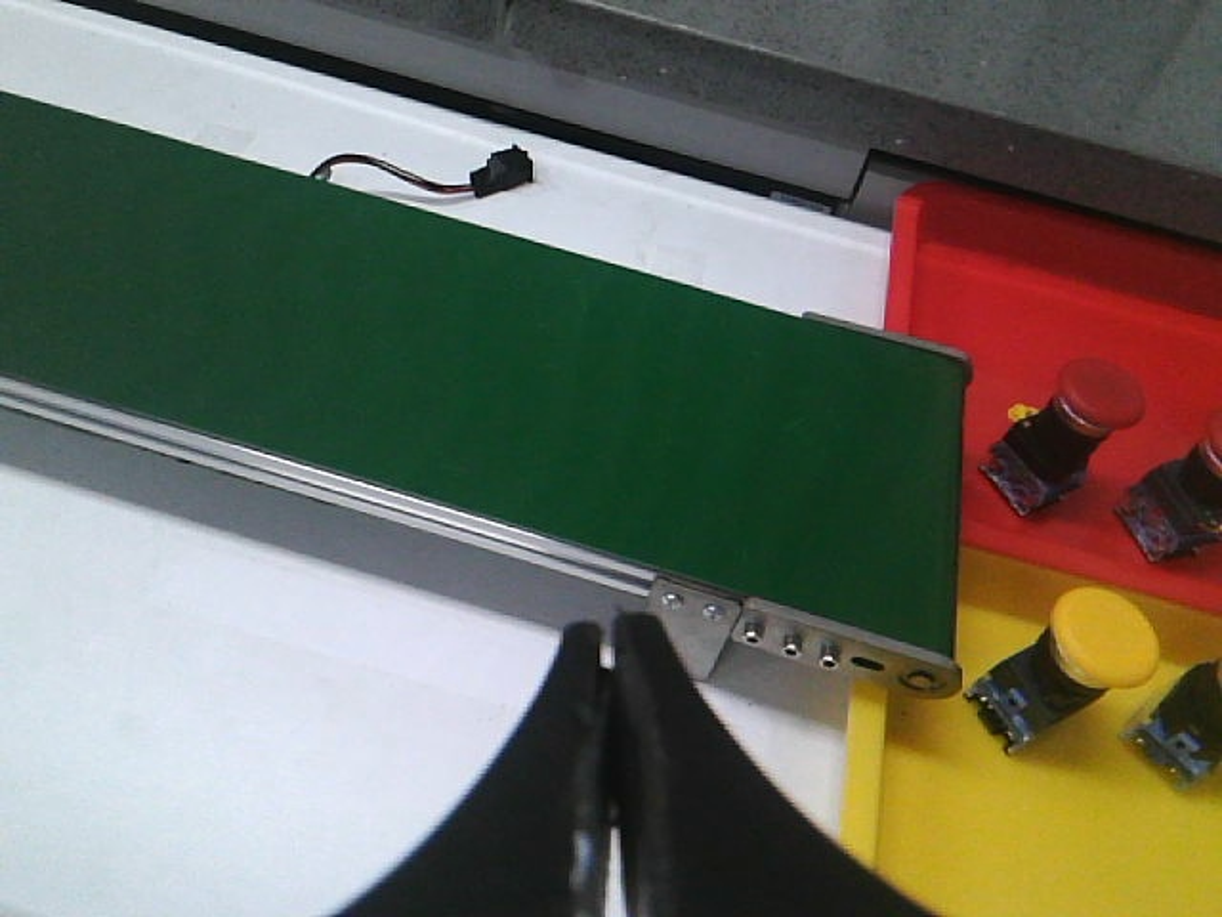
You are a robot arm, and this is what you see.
What's the distance from my viewpoint to the red button at pixel <1096, 390>?
I'd estimate 16.1 inches.
Please work out how wide the yellow button at pixel <1104, 639> is.
Approximately 1.4 inches.
I need to know which of the yellow tray at pixel <1066, 826> and the red tray at pixel <1024, 285> is farther from the camera.
The red tray, it's more distant.
